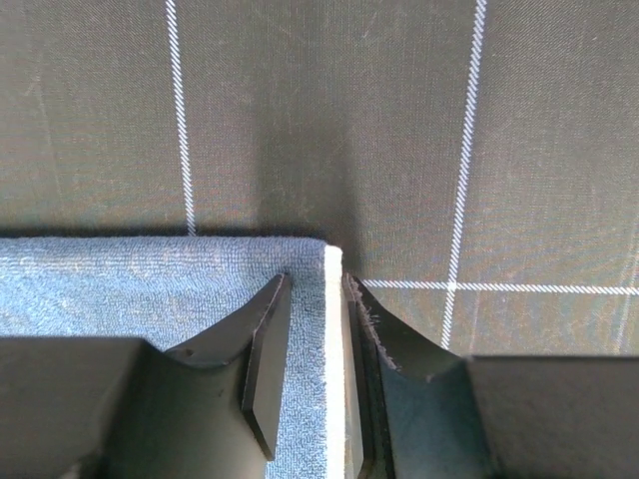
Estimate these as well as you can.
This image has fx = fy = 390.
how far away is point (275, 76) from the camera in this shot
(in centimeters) 13.8 cm
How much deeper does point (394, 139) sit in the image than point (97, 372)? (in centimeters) 10.8 cm
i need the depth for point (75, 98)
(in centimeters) 14.6 cm
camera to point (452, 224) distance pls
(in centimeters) 14.8 cm
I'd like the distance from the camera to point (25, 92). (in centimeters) 14.7 cm
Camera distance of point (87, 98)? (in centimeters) 14.6 cm
